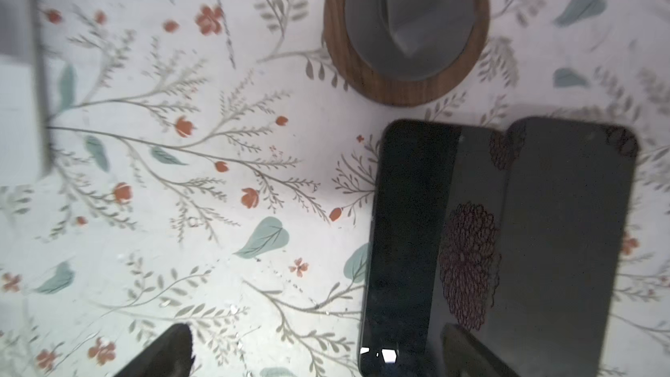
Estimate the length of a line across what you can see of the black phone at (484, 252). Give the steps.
Actual size ≈ 14.1 cm
Edge pixels: (370, 240), (615, 267)
Apparent size = √((615 - 370)² + (267 - 240)²) = 246 px
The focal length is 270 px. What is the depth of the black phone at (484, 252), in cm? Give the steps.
Depth = focal length × actual size / apparent size = 270 × 14.1 / 246 = 15.5 cm
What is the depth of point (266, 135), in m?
0.161
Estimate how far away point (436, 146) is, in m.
0.152
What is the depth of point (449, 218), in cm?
15.5
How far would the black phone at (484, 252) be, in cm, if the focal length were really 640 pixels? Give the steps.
Depth = focal length × actual size / apparent size = 640 × 14.1 / 246 = 36.7 cm
